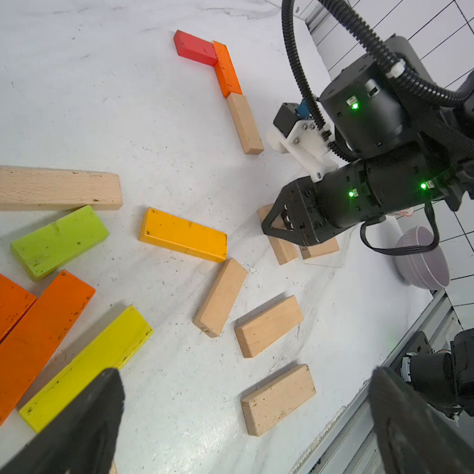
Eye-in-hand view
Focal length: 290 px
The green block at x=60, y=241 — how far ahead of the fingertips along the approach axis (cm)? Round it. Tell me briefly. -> Looks like 13 cm.
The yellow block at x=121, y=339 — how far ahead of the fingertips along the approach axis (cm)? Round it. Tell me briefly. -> Looks like 10 cm.
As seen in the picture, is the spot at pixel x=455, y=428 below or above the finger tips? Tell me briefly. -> In the picture, the spot at pixel x=455, y=428 is below the finger tips.
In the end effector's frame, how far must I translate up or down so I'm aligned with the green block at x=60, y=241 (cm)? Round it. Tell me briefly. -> It's 3 cm down in the gripper's frame.
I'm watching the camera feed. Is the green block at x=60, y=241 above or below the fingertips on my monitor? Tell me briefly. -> In the picture, the green block at x=60, y=241 is above the fingertips.
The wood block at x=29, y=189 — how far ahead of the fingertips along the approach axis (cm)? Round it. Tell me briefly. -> Looks like 14 cm.
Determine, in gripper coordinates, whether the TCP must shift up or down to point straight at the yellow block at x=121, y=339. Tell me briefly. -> It's down.
